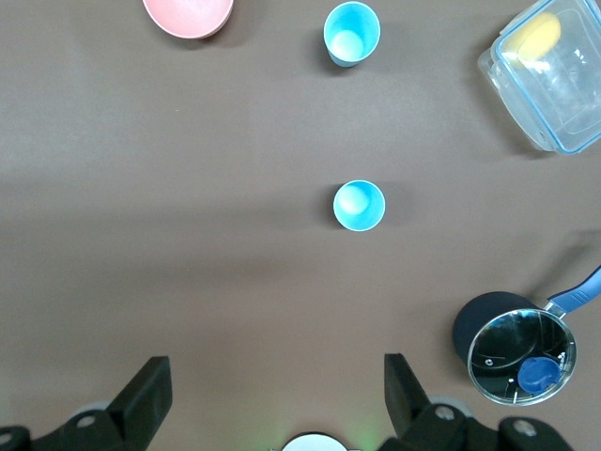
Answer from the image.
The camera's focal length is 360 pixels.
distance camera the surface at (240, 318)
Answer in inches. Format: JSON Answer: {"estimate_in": 26.7}
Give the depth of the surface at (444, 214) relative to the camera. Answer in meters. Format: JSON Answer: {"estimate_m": 0.625}
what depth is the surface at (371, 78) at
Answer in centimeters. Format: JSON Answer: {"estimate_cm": 58.2}
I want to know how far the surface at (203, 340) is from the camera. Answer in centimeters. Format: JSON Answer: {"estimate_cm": 69.0}
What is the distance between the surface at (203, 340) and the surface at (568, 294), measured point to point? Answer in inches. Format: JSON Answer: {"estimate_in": 24.7}
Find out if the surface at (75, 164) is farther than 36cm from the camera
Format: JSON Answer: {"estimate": true}
